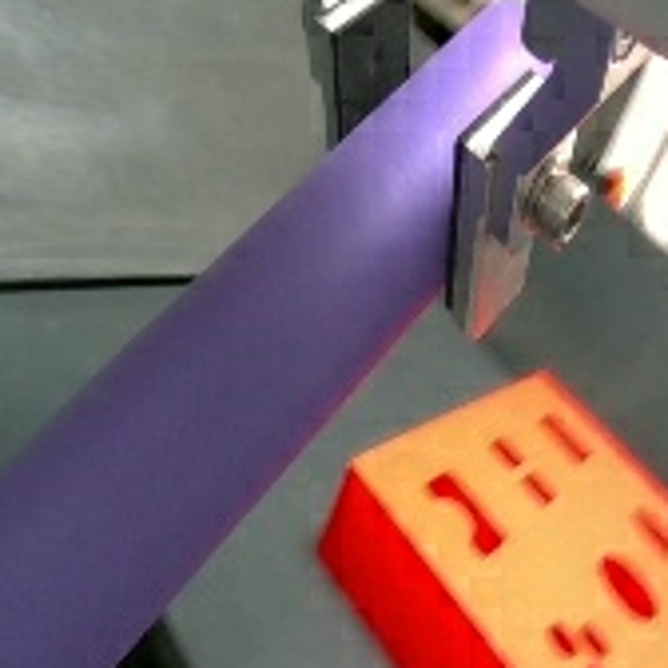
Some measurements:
the peg at (256, 383) camera range (centimeters) = 10.6
pixel (220, 292) distance to camera (centimeters) = 11.0
larger camera distance pixel (180, 9) or pixel (57, 316) = pixel (180, 9)
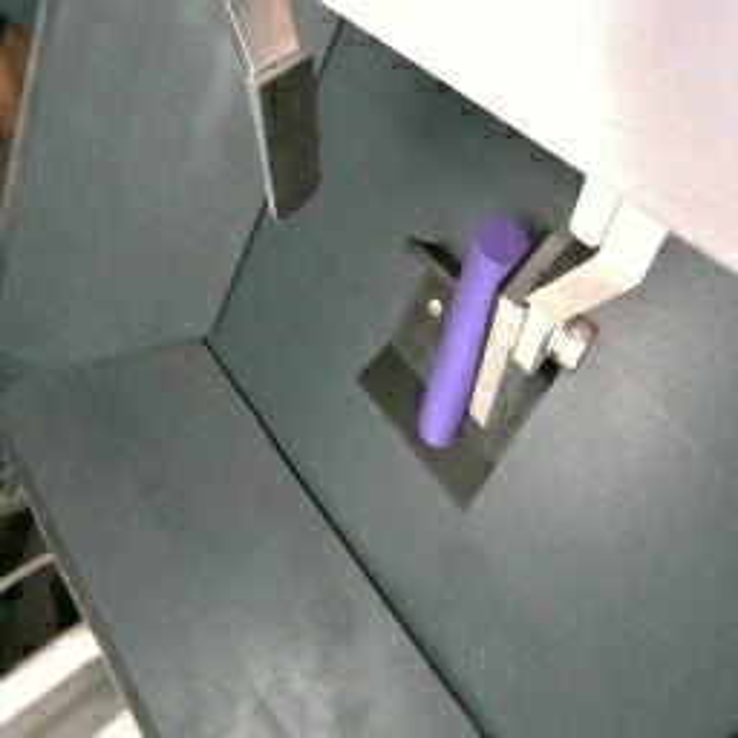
the slim purple cylindrical peg at (462, 335) camera range (centimeters) = 28.0
pixel (701, 436) distance to camera (centimeters) = 30.0
larger camera distance pixel (722, 364) or pixel (263, 520) = pixel (263, 520)
